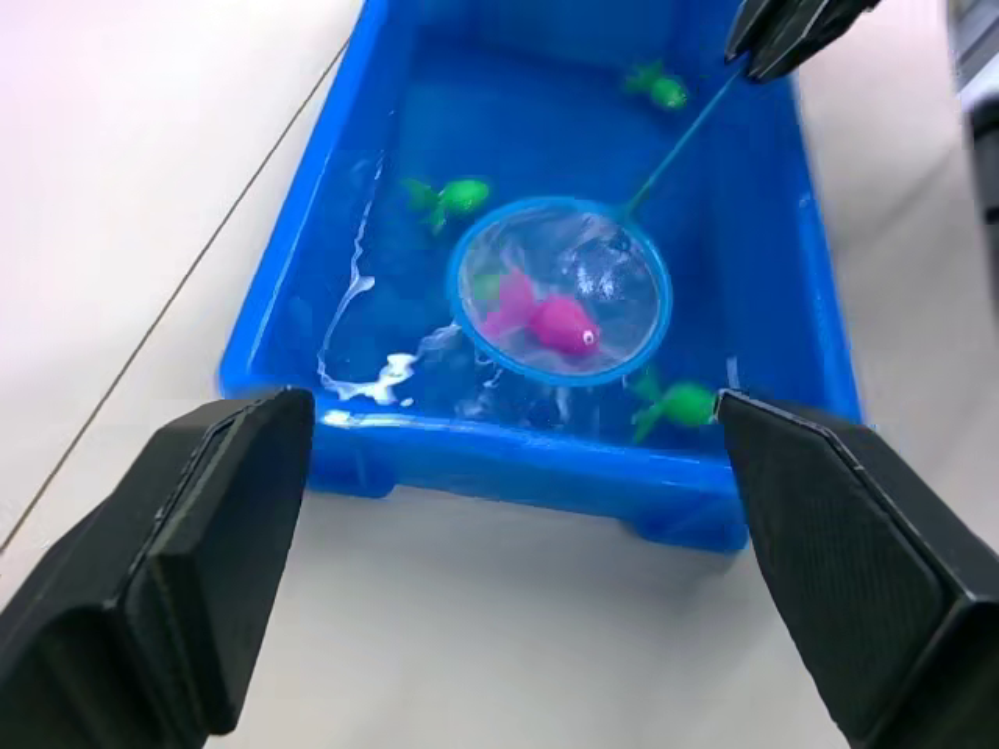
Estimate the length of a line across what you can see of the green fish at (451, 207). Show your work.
Actual span ≈ 3.3 cm
Edge pixels: (411, 207), (479, 207)
Span in pixels = 479 − 411 = 68 px
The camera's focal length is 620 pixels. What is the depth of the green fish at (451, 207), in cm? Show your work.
Distance = focal length × actual span ÷ span in pixels = 620 × 3.3 ÷ 68 = 30.1 cm
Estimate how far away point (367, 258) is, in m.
0.28
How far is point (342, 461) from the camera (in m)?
0.21
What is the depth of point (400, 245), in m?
0.28
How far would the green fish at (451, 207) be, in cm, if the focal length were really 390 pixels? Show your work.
Distance = focal length × actual span ÷ span in pixels = 390 × 3.3 ÷ 68 = 18.9 cm
